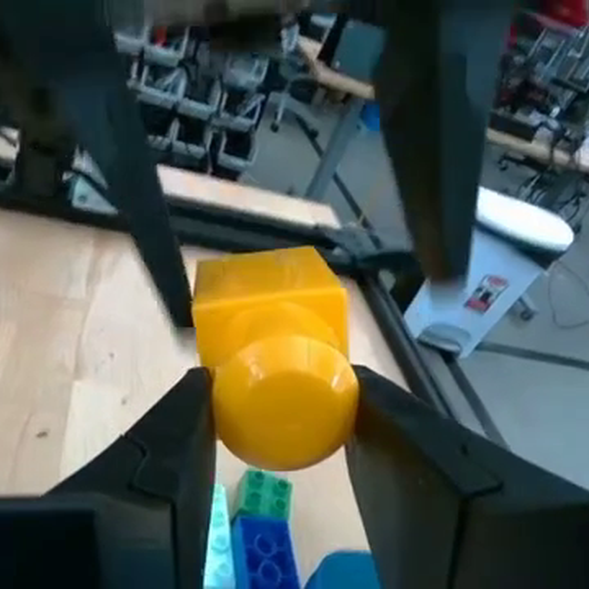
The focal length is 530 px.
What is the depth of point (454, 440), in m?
0.07
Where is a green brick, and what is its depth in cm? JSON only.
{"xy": [264, 490], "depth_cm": 33.3}
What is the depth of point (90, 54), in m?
0.10
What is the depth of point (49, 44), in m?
0.10
